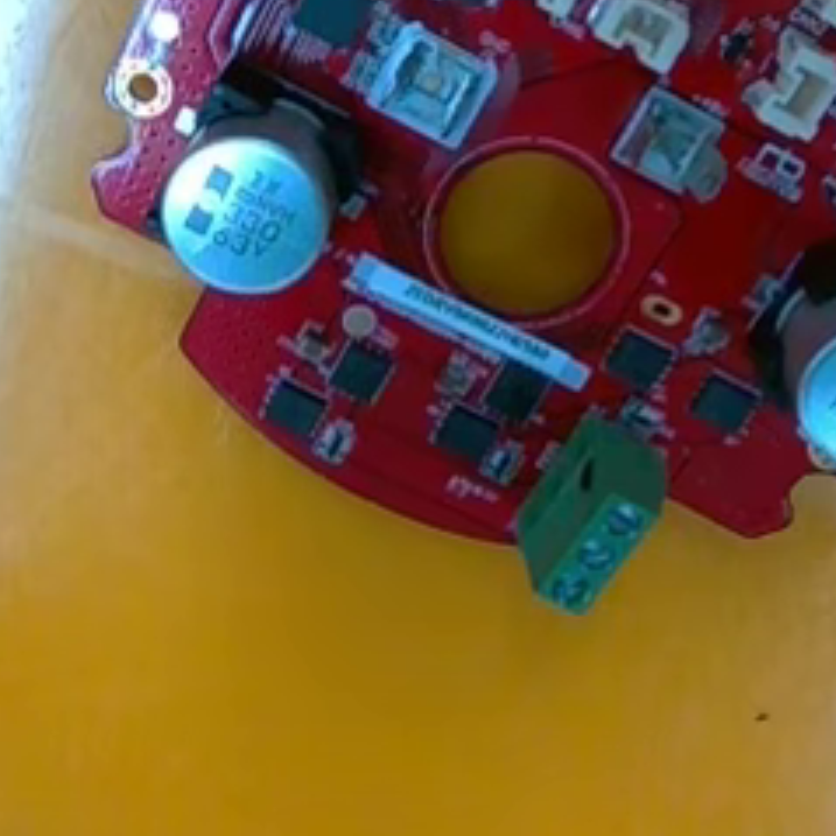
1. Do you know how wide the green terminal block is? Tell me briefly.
19 millimetres
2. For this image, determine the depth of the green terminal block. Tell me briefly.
It's 141 millimetres away.
